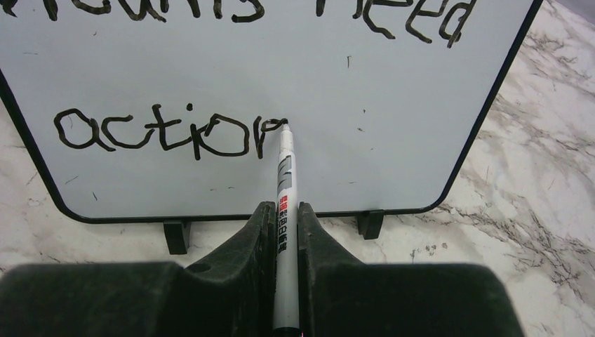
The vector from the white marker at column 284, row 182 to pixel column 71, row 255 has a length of 19 cm.
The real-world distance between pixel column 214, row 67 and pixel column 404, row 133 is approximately 13 cm.
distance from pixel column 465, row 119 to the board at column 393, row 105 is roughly 6 cm
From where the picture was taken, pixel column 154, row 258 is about 24 cm away.
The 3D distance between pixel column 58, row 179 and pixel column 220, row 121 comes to 12 cm.
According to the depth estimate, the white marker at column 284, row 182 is 15 cm from the camera.
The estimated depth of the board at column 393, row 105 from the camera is 20 cm.
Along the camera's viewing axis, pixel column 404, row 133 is 21 cm out.
